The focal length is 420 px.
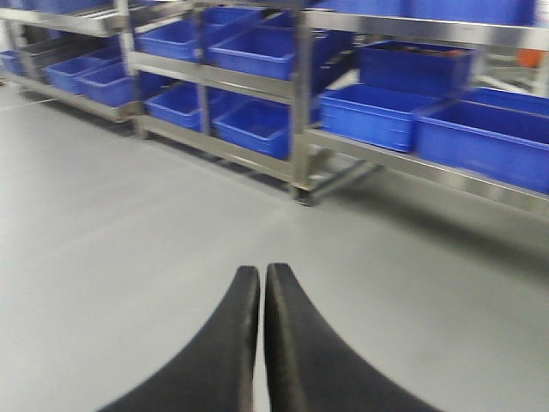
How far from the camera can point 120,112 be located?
2845 mm

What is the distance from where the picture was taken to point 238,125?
2441 mm

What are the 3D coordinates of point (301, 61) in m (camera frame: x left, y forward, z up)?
(-0.157, 1.769, 0.524)

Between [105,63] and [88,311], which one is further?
[105,63]

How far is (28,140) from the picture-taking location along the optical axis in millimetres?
2882

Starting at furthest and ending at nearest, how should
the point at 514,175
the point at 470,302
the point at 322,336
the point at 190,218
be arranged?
the point at 190,218 → the point at 470,302 → the point at 514,175 → the point at 322,336

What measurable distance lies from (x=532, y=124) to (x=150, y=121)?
2125 mm

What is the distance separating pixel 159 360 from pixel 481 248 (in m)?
1.141

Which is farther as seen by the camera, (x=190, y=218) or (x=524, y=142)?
(x=190, y=218)

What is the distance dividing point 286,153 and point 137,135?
1288 millimetres

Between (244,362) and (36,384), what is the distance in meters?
1.393

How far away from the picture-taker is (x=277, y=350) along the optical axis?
0.302 ft

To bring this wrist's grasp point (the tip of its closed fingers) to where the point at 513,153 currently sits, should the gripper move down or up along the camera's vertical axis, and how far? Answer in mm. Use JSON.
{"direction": "up", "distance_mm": 139}

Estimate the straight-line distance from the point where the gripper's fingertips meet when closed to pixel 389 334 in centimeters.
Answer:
116.9

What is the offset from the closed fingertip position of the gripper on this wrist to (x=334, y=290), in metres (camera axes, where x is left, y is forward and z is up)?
(-0.222, 1.205, -0.292)

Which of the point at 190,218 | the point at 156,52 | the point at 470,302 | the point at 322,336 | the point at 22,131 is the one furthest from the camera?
the point at 22,131

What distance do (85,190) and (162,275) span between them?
0.896m

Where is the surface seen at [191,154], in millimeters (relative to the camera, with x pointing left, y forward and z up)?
(452, 2662, 209)

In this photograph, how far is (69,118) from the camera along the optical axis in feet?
10.821

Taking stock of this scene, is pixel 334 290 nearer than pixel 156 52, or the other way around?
pixel 334 290

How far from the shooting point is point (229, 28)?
239.2 centimetres

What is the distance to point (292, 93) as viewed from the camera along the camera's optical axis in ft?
6.221

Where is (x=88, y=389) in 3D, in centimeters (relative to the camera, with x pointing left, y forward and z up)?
(48.4, 118.7, -56.0)

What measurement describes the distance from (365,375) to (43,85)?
12.723 ft

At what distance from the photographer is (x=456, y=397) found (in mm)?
1012

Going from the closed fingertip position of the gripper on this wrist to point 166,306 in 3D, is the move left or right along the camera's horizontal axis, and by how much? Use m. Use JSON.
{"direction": "left", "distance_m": 0.334}

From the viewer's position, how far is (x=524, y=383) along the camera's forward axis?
1.207 meters
